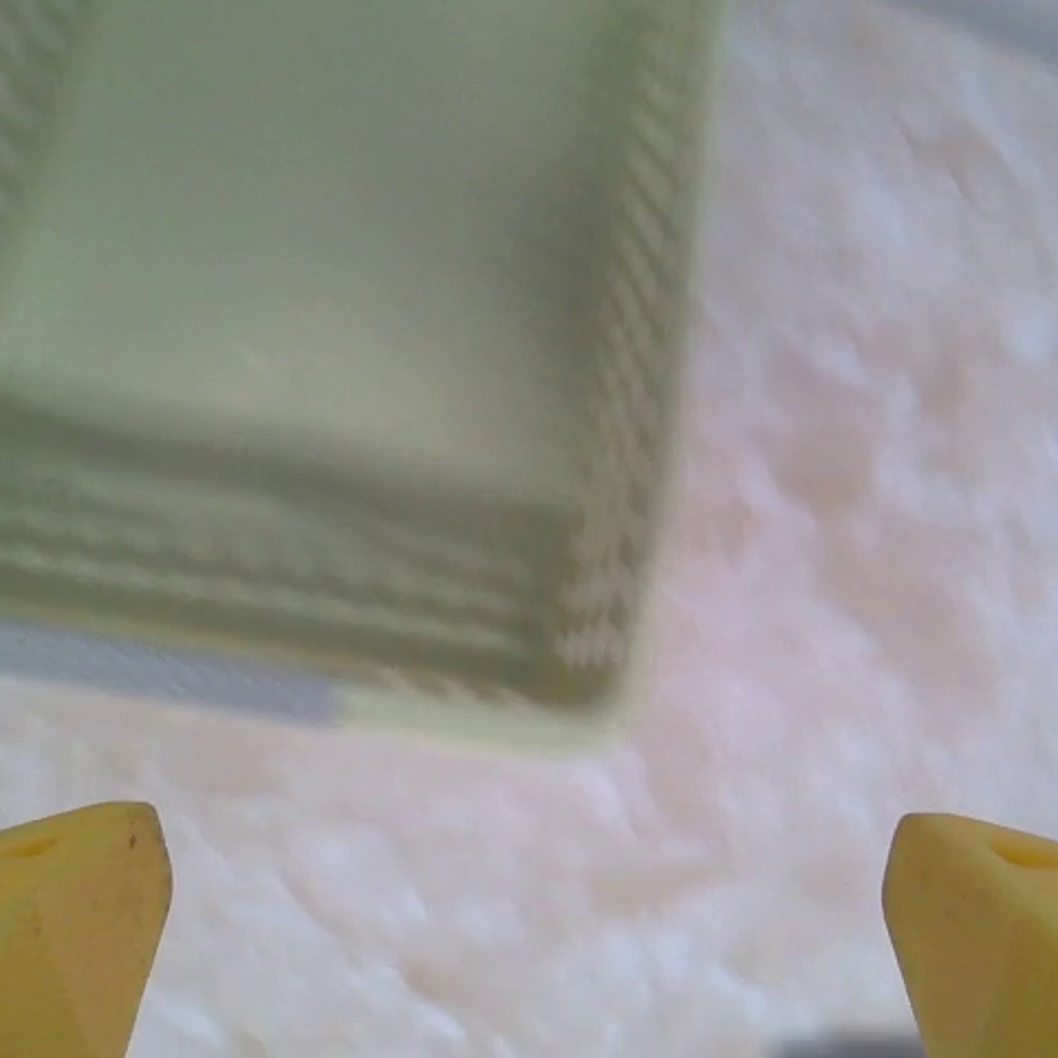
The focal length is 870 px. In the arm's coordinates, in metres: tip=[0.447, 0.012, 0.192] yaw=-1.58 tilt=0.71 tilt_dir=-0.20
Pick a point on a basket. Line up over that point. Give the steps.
Basket: at (258, 318)
Spot straight below the gripper: (433, 788)
Error right in the picture ≈ -0.060 m
Error up in the picture ≈ 0.147 m
Picture right, in the arm's axes = (cos(yaw), sin(yaw)) = (cos(-1.58), sin(-1.58)) = (-0.009, -1.000)
Picture up, in the arm's axes = (-sin(yaw), cos(yaw)) = (1.000, -0.009)
Move = error right · picture right + error up · picture up = -0.060 · (-0.009, -1.000) + 0.147 · (1.000, -0.009) = (0.148, 0.059) m
Target = tip + move = (0.447, 0.012) + (0.148, 0.059) = (0.595, 0.071) m
Length of the move = √(0.148² + 0.059²) = 0.159 m
Lined up before moving (within 0.02 m)? 0.159 ≥ 0.02, so no
